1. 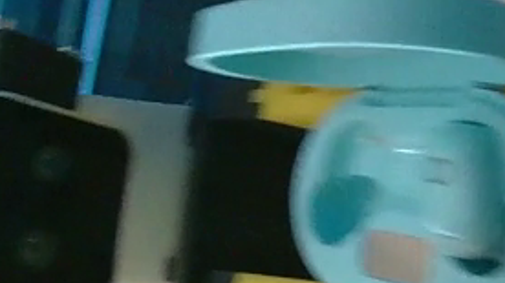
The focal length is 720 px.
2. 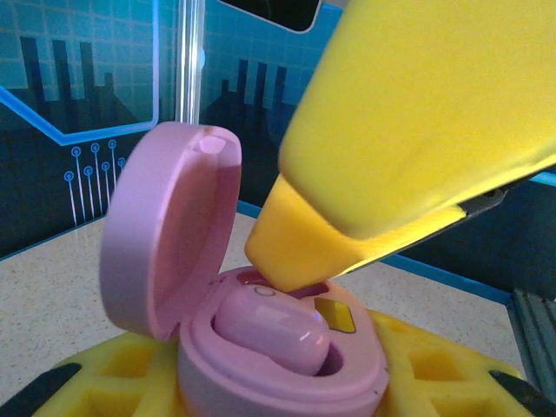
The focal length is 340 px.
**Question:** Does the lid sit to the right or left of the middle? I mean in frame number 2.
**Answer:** Left

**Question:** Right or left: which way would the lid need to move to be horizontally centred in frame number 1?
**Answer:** Left

